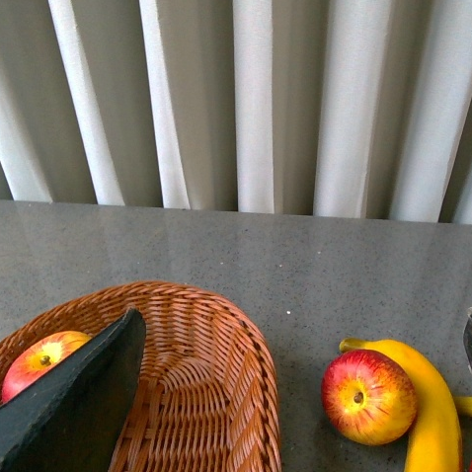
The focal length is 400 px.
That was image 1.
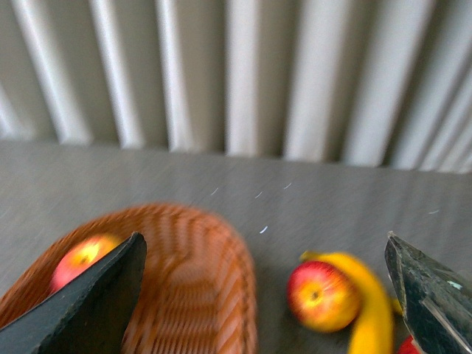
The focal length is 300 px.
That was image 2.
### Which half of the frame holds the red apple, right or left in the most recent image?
Right.

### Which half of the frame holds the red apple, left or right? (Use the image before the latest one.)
Right.

